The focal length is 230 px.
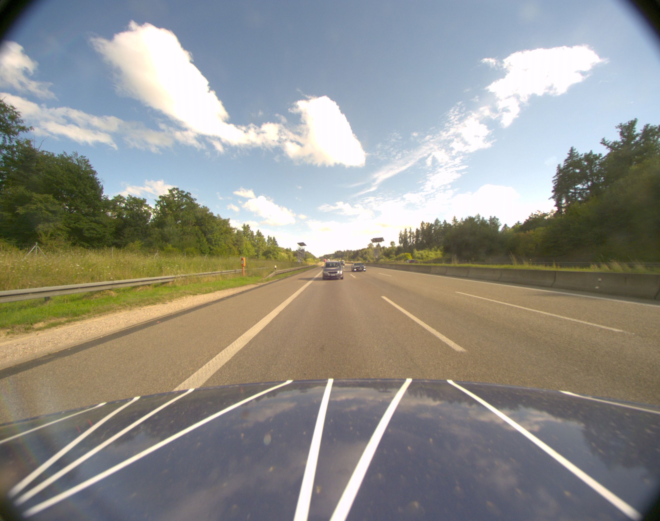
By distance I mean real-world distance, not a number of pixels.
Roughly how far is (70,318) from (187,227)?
6614cm

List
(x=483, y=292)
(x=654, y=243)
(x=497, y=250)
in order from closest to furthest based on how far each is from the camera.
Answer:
(x=483, y=292)
(x=654, y=243)
(x=497, y=250)

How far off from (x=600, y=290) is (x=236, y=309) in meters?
14.0

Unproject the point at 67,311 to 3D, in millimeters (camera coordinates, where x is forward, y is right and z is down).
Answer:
(7062, -8028, 1470)

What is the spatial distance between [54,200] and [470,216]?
241 feet

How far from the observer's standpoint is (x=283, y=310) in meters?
8.29

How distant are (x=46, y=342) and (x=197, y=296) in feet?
20.0

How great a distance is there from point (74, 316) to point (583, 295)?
17724mm

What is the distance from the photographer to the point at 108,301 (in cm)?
848

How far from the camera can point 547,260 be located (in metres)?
36.3

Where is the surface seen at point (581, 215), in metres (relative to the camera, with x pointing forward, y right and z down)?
(32.79, 35.35, -6.67)

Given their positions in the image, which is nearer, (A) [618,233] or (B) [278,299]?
(B) [278,299]

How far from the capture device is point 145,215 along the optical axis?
154 ft

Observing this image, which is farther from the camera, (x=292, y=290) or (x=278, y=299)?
(x=292, y=290)

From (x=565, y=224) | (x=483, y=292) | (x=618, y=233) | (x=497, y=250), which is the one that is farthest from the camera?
(x=497, y=250)

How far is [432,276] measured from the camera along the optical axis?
20735 millimetres

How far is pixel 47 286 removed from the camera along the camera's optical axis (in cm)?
914

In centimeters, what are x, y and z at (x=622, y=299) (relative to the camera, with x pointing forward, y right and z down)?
(821, 1032, 128)

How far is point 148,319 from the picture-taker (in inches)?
288

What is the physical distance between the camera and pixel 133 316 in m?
7.83

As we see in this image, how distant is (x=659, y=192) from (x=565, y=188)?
67.6 m

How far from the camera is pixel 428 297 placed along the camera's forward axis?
32.3ft

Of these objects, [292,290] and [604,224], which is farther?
[604,224]
